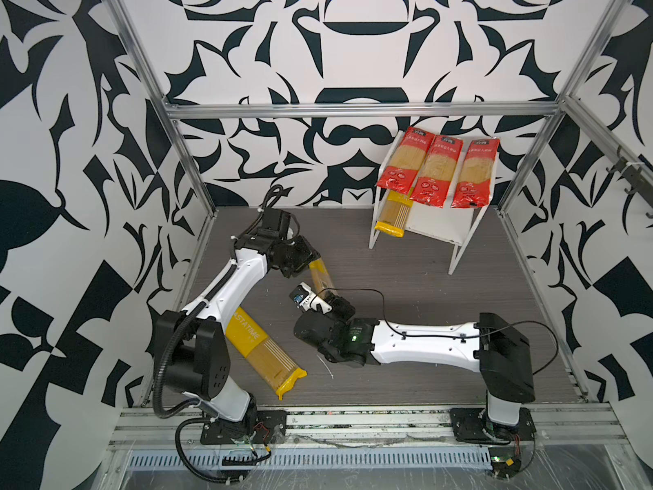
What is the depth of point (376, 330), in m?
0.556
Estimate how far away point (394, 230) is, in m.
0.931
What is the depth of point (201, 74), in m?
0.888
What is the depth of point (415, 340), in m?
0.511
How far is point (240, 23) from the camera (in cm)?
79.3
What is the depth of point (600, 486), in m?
0.682
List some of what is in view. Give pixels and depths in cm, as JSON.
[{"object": "white cable duct", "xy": [461, 457], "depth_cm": 72.0}, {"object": "white two-tier shelf", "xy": [396, 213], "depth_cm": 97.1}]
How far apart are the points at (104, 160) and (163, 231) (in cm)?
28.9
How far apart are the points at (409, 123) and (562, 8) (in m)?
0.458
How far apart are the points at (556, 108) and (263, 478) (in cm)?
127.7
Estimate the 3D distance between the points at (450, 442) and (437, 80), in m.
0.970
